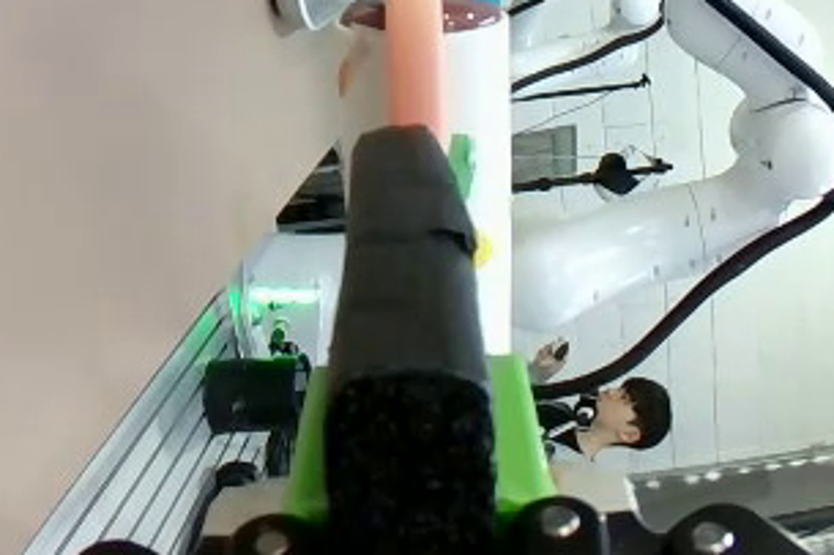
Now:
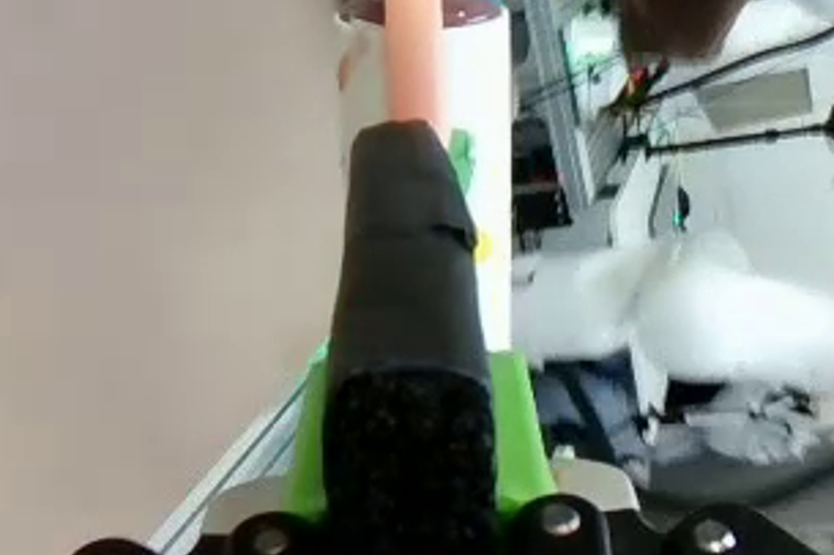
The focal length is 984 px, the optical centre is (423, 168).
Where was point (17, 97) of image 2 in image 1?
out of view
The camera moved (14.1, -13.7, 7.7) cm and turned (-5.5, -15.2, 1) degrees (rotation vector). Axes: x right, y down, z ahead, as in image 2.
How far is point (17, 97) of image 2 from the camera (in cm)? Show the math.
In image 1: out of view, so can't triangulate
Depth by eye ≈ 42.7 cm
